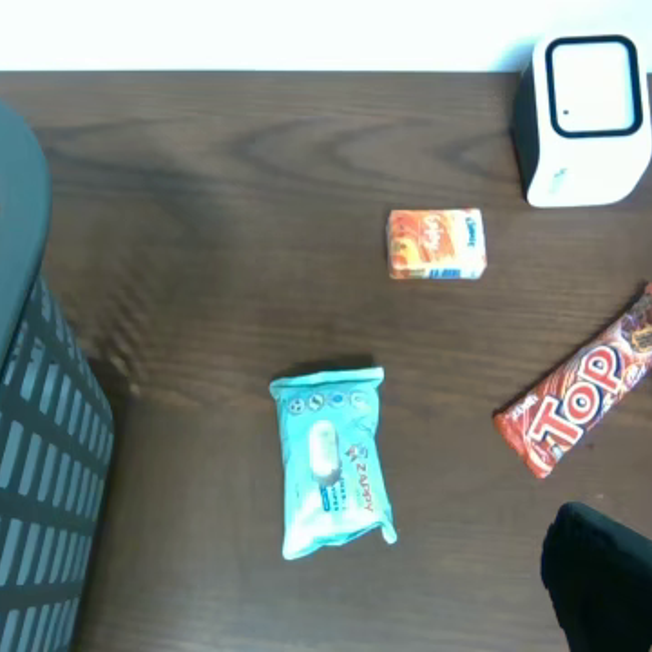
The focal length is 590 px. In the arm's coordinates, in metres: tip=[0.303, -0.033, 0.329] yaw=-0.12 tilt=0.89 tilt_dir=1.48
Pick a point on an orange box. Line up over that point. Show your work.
Orange box: at (433, 236)
Going straight down, the gripper lands at: (273, 586)
Error right in the image ≈ 0.131 m
Error up in the image ≈ 0.260 m
Image right, in the arm's axes = (cos(yaw), sin(yaw)) = (cos(-0.12), sin(-0.12)) = (0.993, -0.120)
Image up, in the arm's axes = (-sin(yaw), cos(yaw)) = (0.120, 0.993)
Move = error right · image right + error up · image up = 0.131 · (0.993, -0.120) + 0.260 · (0.120, 0.993) = (0.161, 0.242) m
New position = tip + move = (0.303, -0.033) + (0.161, 0.242) = (0.464, 0.209) m
Length of the move = √(0.161² + 0.242²) = 0.291 m
Lined up to begin with (within 0.02 m)? 0.291 ≥ 0.02, so no
